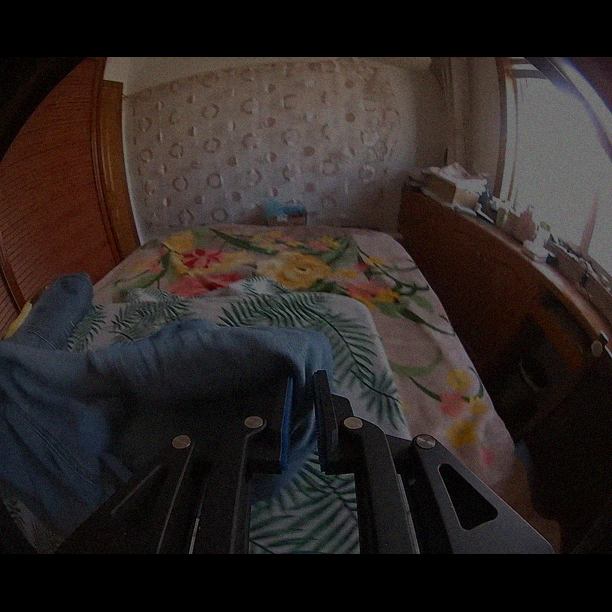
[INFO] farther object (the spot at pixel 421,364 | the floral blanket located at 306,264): The floral blanket located at 306,264
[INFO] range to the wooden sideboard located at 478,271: 1.01 metres
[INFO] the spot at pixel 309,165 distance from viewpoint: 1.58 metres
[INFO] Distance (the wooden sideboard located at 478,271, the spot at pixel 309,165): 1.41 metres
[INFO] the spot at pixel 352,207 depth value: 1.78 metres
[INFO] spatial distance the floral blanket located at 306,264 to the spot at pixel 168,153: 1.63 metres
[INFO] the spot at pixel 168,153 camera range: 1.38 metres
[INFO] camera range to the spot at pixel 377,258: 1.09 metres
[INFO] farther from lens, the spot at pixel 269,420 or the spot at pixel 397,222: The spot at pixel 397,222
